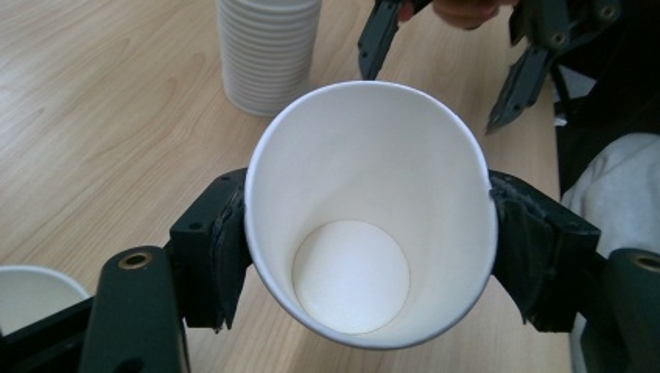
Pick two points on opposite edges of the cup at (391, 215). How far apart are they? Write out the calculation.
Physical span ~ 6.1 cm
Opposite edges: (246, 215), (495, 215)
Span in the image = 495 - 246 = 249 px
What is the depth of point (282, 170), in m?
0.097
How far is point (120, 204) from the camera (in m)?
0.220
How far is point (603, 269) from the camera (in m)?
0.064
